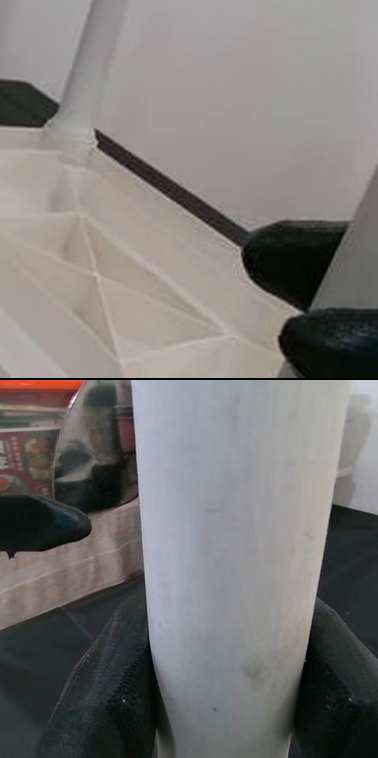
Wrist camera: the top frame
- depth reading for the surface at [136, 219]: 62.9 cm.
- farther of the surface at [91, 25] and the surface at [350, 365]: The surface at [91, 25].
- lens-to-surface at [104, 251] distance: 54.6 cm.
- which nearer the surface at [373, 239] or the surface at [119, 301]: The surface at [373, 239].
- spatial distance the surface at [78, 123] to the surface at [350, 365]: 54.9 cm.
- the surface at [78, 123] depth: 70.4 cm.
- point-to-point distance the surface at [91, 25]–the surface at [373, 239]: 54.0 cm.
